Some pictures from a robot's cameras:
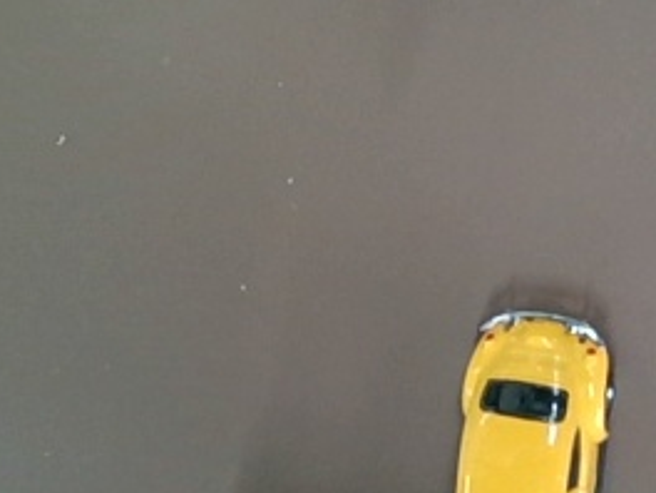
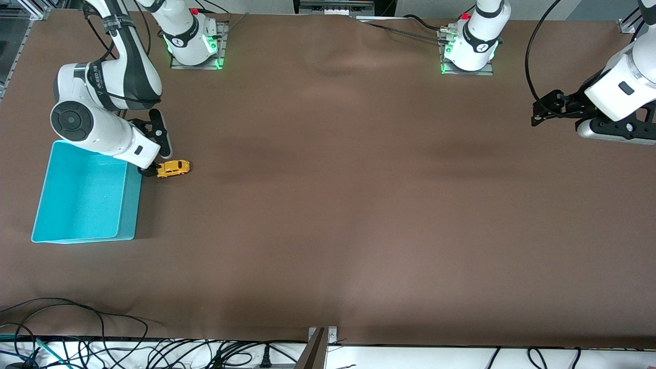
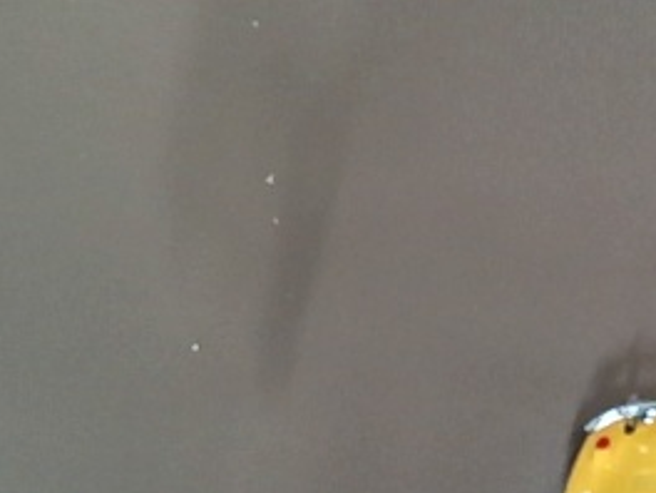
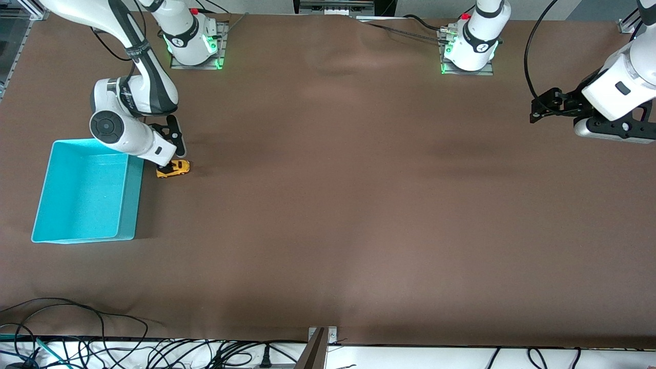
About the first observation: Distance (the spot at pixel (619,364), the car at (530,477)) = 4.9 centimetres.
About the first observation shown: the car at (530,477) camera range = 27.8 centimetres.
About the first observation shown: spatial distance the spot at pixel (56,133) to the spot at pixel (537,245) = 18.6 centimetres.
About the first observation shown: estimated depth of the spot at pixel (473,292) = 31.5 centimetres.
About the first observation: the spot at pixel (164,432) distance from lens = 37.2 centimetres.
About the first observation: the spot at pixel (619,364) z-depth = 29.6 centimetres.
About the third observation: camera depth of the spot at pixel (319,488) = 21.4 centimetres.
